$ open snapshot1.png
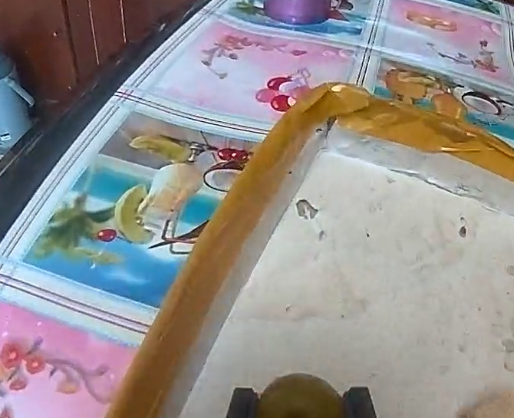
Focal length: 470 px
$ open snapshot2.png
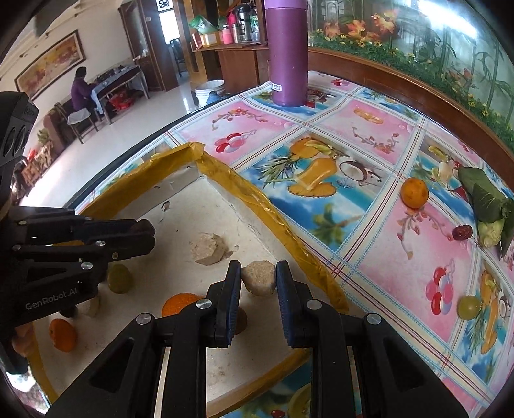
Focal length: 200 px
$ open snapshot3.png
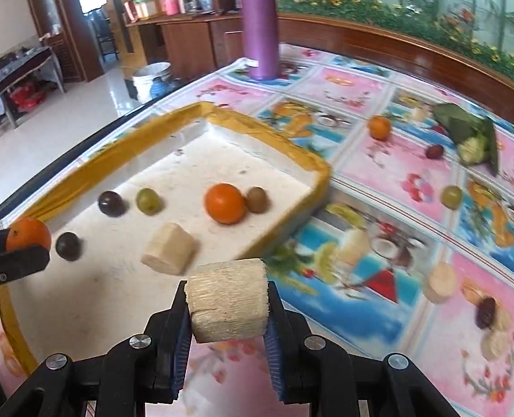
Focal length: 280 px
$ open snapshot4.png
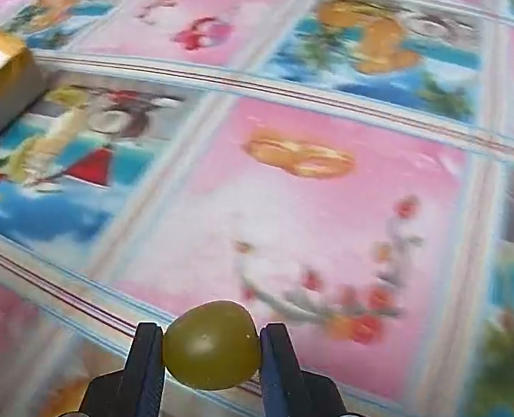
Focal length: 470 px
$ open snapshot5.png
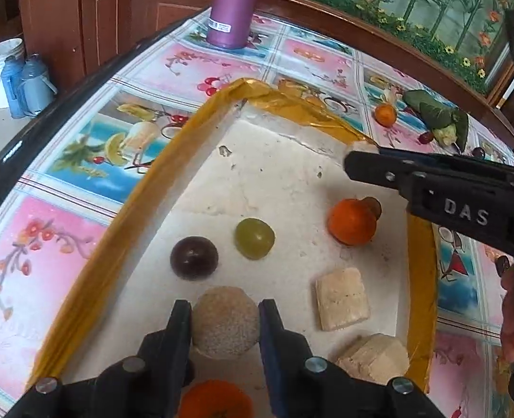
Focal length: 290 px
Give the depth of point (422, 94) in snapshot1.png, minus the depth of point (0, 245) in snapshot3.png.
202 mm.
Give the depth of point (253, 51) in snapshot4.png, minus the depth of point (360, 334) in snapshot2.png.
222 mm.
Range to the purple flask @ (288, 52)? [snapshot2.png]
About 229 mm.
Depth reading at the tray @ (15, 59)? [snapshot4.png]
About 250 mm.
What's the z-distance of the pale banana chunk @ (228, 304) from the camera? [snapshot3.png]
About 95 mm.
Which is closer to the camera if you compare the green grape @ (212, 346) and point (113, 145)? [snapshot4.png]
The green grape @ (212, 346).
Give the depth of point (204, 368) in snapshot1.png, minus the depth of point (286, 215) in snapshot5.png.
-41 mm.
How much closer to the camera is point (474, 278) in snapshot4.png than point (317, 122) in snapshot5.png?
80 mm.
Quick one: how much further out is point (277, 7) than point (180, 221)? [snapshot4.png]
About 114 mm.
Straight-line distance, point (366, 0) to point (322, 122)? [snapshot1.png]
About 295 mm.
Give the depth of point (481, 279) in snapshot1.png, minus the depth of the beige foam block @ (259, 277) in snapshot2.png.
101 mm.
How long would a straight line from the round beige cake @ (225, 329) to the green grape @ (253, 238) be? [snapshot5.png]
About 75 mm.
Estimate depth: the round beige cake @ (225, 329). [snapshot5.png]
About 107 mm.
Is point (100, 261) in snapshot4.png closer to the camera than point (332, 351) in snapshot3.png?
No.
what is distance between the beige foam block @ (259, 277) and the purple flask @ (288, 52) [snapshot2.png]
About 304 mm.
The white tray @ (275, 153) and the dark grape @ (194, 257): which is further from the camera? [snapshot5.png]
The white tray.
